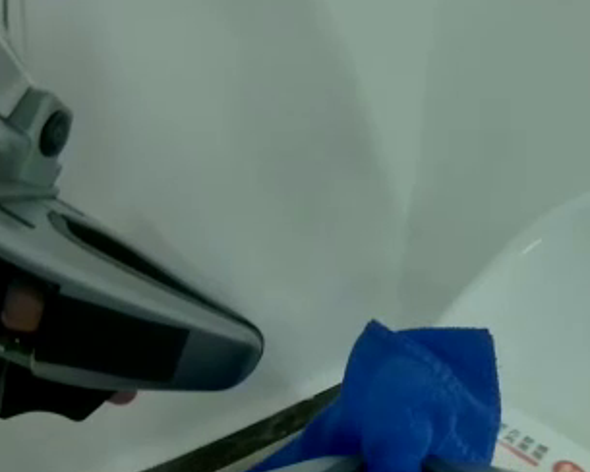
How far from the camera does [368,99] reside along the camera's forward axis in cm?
54.8

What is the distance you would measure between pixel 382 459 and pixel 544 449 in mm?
108

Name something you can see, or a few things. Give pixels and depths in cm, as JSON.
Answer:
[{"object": "cloth", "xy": [407, 401], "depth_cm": 8.8}]

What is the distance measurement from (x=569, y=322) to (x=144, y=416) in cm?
67.3

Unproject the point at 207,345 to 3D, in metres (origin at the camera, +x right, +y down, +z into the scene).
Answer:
(-0.031, 0.035, 0.098)

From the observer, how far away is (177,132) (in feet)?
1.47

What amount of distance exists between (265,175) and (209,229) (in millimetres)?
126

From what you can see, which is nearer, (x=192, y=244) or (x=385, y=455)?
(x=385, y=455)

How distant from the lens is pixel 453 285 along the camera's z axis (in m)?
0.55

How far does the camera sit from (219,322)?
0.10m

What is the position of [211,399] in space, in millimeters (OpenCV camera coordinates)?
(-189, 321, 560)

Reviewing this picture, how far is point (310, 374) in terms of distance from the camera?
2.164ft

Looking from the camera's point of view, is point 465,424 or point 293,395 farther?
point 293,395

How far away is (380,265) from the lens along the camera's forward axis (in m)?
0.66

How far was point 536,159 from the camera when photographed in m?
0.38

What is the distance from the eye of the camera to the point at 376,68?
0.54m

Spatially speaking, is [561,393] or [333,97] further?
[333,97]

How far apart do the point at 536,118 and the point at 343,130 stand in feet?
1.10
